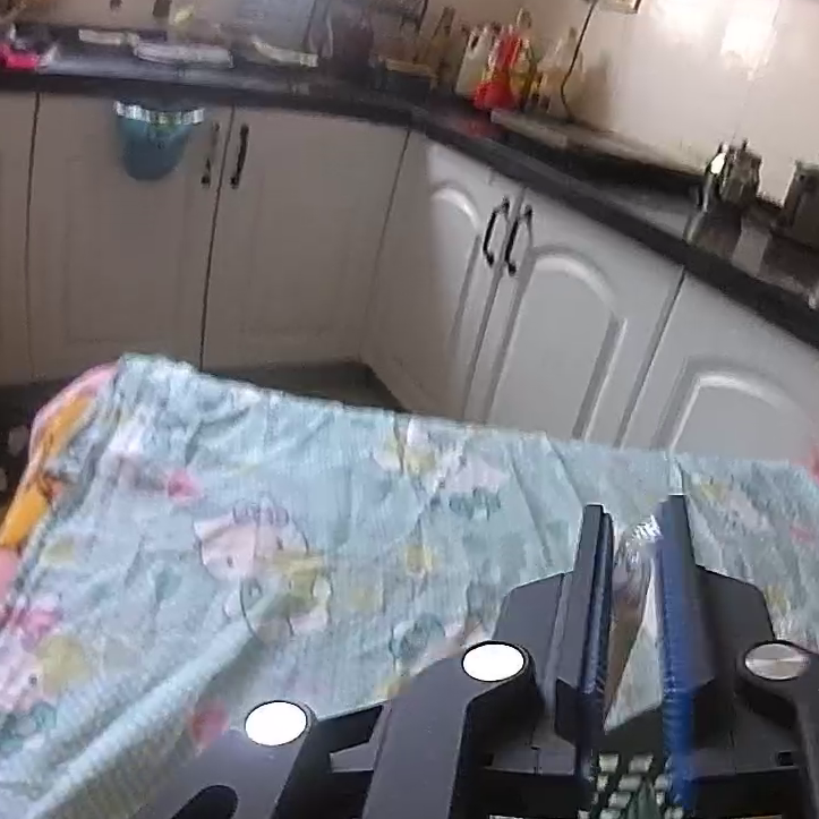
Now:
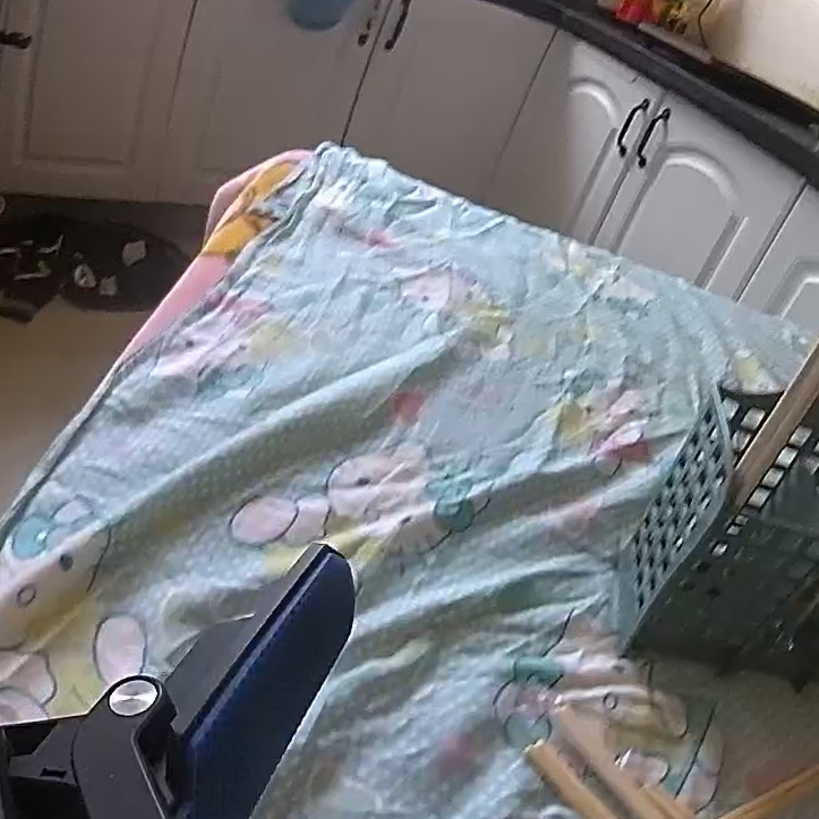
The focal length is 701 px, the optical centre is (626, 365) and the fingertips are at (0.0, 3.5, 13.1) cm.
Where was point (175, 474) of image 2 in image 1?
out of view
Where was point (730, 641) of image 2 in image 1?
out of view
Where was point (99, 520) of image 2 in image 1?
out of view
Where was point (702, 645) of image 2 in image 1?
out of view
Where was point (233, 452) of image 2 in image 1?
out of view
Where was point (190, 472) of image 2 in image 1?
out of view
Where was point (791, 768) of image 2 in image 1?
out of view
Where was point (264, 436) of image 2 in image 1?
[64, 799]
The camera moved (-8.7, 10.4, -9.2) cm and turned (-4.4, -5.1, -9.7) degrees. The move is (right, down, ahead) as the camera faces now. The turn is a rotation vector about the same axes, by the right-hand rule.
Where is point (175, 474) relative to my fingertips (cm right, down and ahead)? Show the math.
In image 1: out of view, so can't triangulate
Depth ≈ 27.1 cm
Right of the camera ≈ -20.8 cm
Down from the camera ≈ 5.0 cm
From the fingertips = (right, down, depth) - fingertips = (-20.8, 5.0, 27.1) - (0.0, 3.5, 13.1) = (-20.8, 1.5, 14.0) cm
Between the fingers? no
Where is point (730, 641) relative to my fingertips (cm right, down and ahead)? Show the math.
In image 1: out of view, so can't triangulate
Depth ≈ 33.3 cm
Right of the camera ≈ 5.2 cm
Down from the camera ≈ 14.0 cm
From the fingertips = (right, down, depth) - fingertips = (5.2, 14.0, 33.3) - (0.0, 3.5, 13.1) = (5.2, 10.5, 20.2) cm
Between the fingers? no
